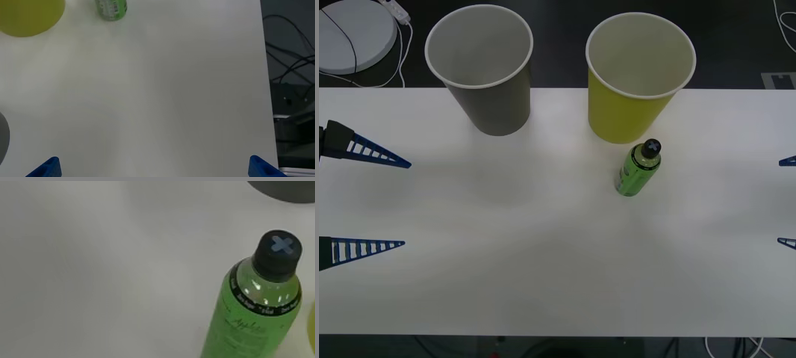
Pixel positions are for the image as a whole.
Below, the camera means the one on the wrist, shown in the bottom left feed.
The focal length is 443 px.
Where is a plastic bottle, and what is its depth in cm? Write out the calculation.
Location: (250, 324)
Edge pixels: (216, 304), (290, 328)
Size in pixels = √((290 - 216)² + (328 - 304)²) = 78 px
Real size ≈ 6.0 cm
Distance = focal length × real size / size in pixels = 443 × 6.0 / 78 = 34.1 cm
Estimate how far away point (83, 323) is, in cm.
49.0
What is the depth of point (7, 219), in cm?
57.1
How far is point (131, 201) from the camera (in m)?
0.62
